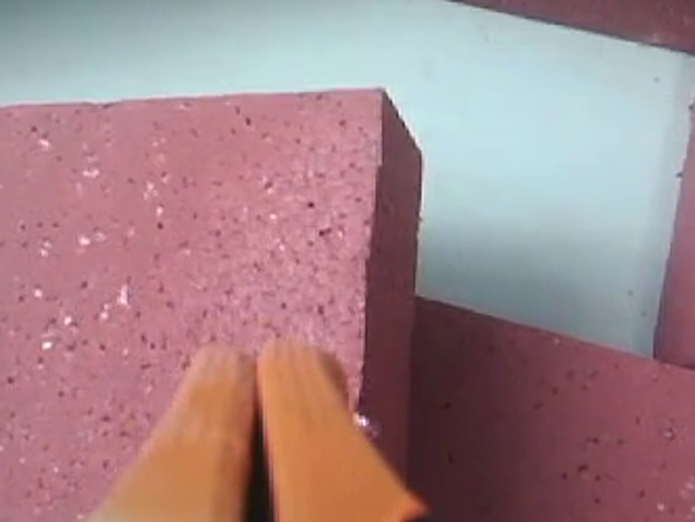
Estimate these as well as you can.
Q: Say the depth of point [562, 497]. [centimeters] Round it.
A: 29 cm.
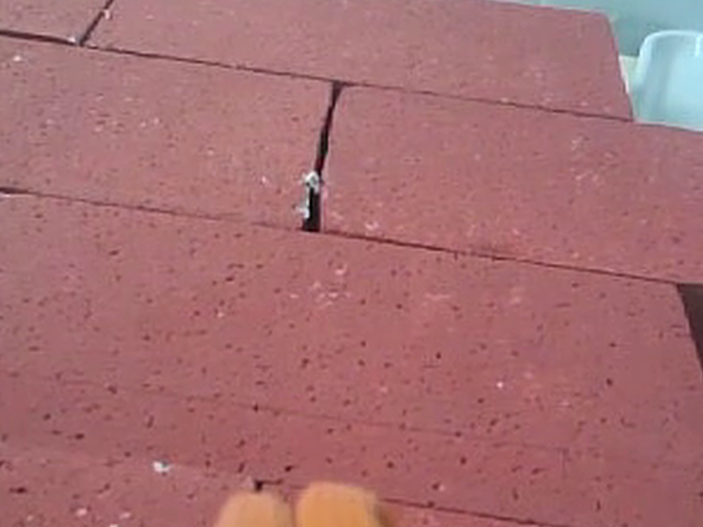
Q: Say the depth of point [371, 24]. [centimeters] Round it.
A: 54 cm.
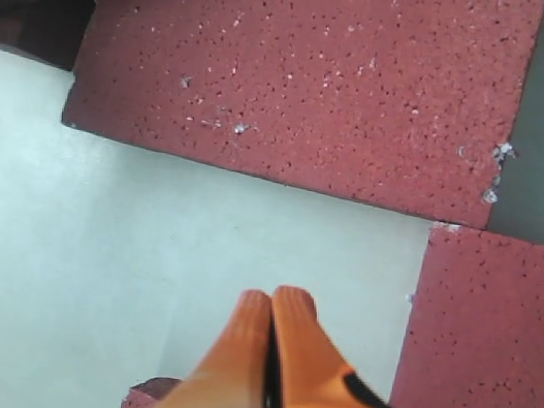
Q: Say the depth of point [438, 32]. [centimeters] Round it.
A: 22 cm.
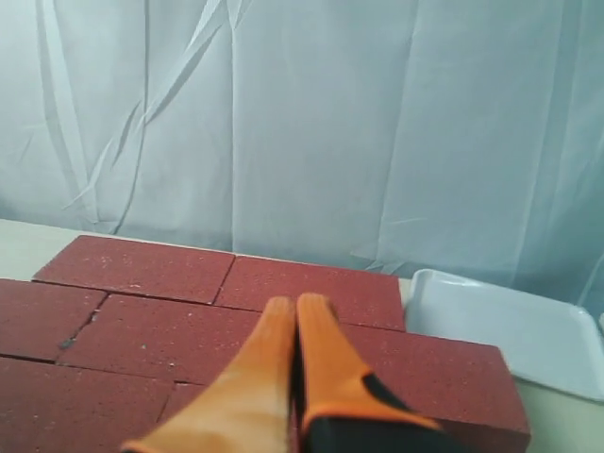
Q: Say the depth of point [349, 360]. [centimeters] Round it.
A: 9 cm.
